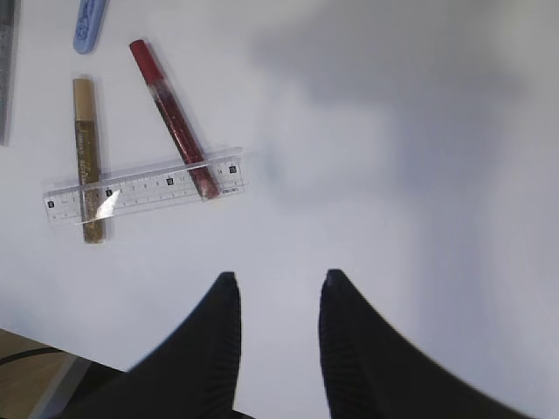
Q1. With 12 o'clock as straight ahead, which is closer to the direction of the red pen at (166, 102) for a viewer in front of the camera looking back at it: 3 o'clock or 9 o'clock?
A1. 3 o'clock

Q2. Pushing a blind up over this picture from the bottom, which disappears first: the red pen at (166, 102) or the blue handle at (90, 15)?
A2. the red pen

